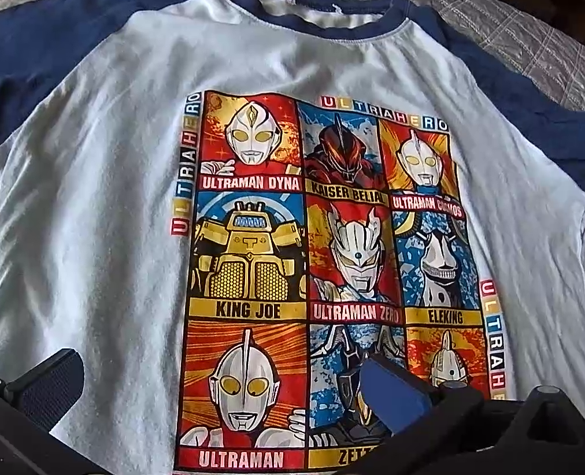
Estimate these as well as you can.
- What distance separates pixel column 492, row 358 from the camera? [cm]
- 21 centimeters
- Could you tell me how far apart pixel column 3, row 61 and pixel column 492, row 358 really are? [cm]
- 34 centimeters
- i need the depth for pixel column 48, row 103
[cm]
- 21 centimeters
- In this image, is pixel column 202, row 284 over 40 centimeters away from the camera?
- No
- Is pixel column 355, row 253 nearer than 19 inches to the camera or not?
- Yes
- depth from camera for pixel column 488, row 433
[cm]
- 9 centimeters
